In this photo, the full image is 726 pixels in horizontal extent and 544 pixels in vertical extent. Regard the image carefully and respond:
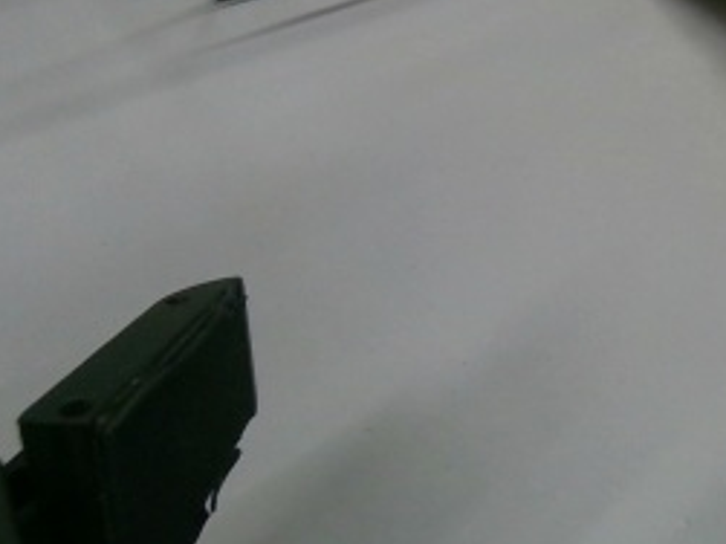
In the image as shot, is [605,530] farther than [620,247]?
No

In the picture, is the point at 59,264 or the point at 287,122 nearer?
the point at 59,264

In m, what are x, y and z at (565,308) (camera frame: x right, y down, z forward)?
(0.053, 0.010, 0.160)

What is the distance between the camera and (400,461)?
13.7 centimetres

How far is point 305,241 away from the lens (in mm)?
172

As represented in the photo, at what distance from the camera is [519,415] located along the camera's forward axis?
0.468 feet

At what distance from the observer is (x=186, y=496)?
0.078m

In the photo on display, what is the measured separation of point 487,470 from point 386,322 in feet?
0.142

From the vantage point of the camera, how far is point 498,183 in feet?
0.609

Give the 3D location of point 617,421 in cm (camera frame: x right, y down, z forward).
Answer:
(6.0, 3.5, 14.2)

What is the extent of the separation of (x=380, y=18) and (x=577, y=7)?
81 millimetres

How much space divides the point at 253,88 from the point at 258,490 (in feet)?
0.423

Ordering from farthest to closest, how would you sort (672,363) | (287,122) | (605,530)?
(287,122)
(672,363)
(605,530)

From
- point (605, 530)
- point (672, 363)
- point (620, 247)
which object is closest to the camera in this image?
point (605, 530)

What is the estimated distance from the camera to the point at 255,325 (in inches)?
6.17

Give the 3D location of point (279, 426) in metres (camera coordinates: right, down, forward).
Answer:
(-0.018, 0.034, 0.142)

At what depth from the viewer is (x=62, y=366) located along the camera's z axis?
150 millimetres

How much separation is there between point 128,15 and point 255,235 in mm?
110

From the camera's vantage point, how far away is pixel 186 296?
91 mm

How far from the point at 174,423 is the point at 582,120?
0.174m

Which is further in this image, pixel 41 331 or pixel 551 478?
pixel 41 331

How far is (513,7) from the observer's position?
242mm

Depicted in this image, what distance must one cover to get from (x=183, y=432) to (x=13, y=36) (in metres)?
0.195
